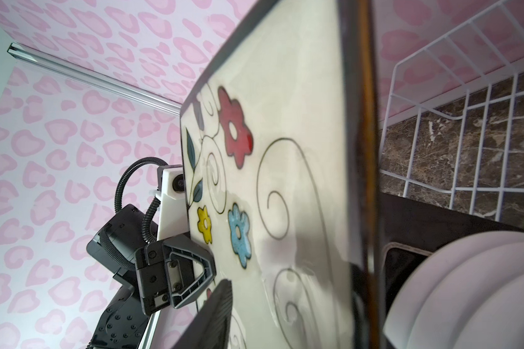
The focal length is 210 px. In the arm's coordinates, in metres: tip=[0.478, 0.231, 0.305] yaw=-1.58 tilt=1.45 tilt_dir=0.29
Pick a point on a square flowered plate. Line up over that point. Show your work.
Square flowered plate: pixel (278, 119)
Where the gripper would land: (461, 319)
Error right in the picture ≈ 0.058 m (measured in the arm's xy plane; from this camera angle, the point appears left of the landing spot)
Error up in the picture ≈ 0.032 m
Picture right, in the arm's axes = (cos(yaw), sin(yaw)) = (cos(-1.58), sin(-1.58)) = (-0.009, -1.000)
Picture up, in the arm's axes = (-sin(yaw), cos(yaw)) = (1.000, -0.009)
Move = error right * picture right + error up * picture up = 0.058 * (-0.009, -1.000) + 0.032 * (1.000, -0.009) = (0.031, -0.058) m
New position = tip + move = (0.478, 0.231) + (0.031, -0.058) = (0.509, 0.173) m
Length of the move = sqrt(0.031^2 + (-0.058)^2) = 0.066 m
Already lined up (within 0.02 m)? 0.066 >= 0.02, so no
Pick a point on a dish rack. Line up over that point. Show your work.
Dish rack: pixel (503, 98)
Where the gripper would land: (461, 319)
Error right in the picture ≈ 0.088 m
Error up in the picture ≈ 0.232 m
Picture right, in the arm's axes = (cos(yaw), sin(yaw)) = (cos(-1.58), sin(-1.58)) = (-0.009, -1.000)
Picture up, in the arm's axes = (-sin(yaw), cos(yaw)) = (1.000, -0.009)
Move = error right * picture right + error up * picture up = 0.088 * (-0.009, -1.000) + 0.232 * (1.000, -0.009) = (0.231, -0.090) m
New position = tip + move = (0.478, 0.231) + (0.231, -0.090) = (0.709, 0.141) m
Length of the move = sqrt(0.231^2 + (-0.090)^2) = 0.248 m
Already lined up (within 0.02 m)? 0.248 >= 0.02, so no
